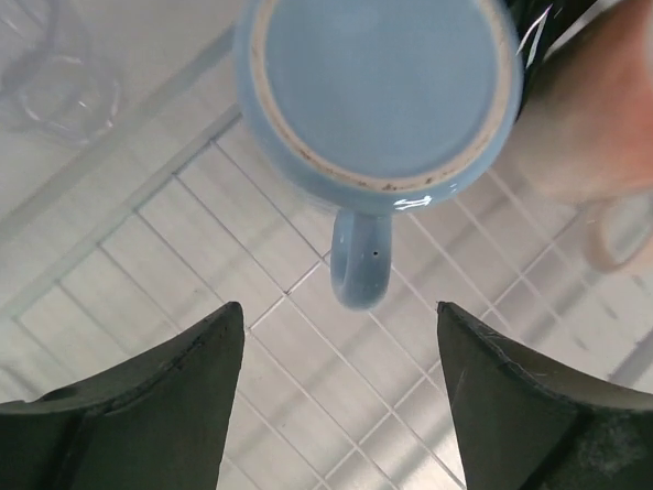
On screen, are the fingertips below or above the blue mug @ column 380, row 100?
below

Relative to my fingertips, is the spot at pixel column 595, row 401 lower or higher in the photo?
lower

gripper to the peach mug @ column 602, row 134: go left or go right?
right

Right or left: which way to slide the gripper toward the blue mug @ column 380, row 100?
right

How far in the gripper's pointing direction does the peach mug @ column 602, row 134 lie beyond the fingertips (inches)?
2.8 inches

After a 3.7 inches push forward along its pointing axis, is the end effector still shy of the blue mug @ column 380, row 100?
no

